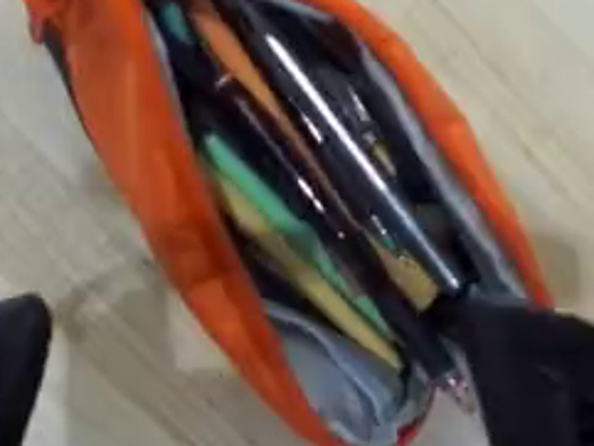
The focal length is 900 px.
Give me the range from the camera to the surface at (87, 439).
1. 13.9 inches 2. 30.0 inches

1

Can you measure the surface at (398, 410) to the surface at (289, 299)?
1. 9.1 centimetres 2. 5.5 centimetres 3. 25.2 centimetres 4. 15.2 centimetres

2

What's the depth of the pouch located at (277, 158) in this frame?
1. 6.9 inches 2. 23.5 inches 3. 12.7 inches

3

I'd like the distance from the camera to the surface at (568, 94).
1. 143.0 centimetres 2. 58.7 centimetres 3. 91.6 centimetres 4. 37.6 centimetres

4

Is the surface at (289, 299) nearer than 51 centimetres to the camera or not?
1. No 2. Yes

2

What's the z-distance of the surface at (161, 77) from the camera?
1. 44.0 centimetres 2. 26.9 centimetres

2

